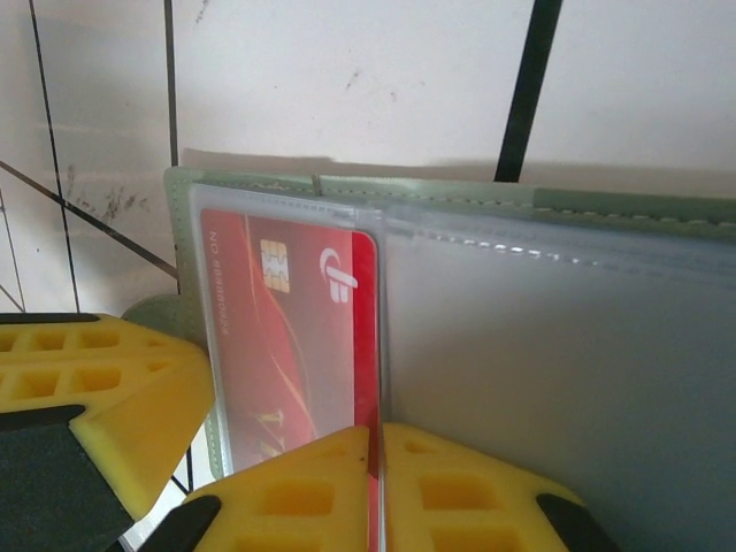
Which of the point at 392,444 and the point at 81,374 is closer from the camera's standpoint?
the point at 392,444

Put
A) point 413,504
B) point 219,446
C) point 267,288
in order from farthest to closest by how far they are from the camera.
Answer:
point 219,446 → point 267,288 → point 413,504

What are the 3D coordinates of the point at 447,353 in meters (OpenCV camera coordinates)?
(0.014, 0.013, 0.080)

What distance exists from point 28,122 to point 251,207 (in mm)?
171

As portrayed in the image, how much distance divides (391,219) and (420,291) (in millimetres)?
14

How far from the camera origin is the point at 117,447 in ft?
0.34

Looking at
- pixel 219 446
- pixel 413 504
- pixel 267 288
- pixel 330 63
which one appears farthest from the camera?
pixel 219 446

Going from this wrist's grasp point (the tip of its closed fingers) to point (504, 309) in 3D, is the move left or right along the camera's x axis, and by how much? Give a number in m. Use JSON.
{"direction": "right", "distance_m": 0.019}

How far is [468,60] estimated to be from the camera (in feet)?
0.23

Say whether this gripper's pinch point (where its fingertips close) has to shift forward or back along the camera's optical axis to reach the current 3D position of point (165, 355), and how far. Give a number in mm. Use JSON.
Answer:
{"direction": "forward", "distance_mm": 31}

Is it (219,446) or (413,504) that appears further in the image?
(219,446)

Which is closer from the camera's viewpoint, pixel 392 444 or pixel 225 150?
pixel 392 444

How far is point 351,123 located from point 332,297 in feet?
0.11

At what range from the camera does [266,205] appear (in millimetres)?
101

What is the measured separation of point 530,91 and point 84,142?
16.9cm

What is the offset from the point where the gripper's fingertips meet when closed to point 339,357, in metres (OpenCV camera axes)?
(-0.008, -0.018, 0.003)

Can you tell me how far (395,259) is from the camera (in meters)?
0.08

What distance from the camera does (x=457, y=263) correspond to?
0.07 meters

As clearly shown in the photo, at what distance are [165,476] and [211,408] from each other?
2.3cm

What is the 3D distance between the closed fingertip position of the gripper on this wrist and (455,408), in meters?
0.02

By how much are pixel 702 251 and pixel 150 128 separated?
14.1 centimetres

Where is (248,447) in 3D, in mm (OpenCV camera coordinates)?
(-35, 49, 133)

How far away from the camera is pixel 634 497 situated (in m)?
0.07

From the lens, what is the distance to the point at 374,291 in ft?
0.28

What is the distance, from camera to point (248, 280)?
0.369 ft

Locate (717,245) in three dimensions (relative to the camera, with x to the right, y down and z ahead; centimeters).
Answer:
(4.2, -0.4, 5.4)

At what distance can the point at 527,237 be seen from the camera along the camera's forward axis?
67 mm
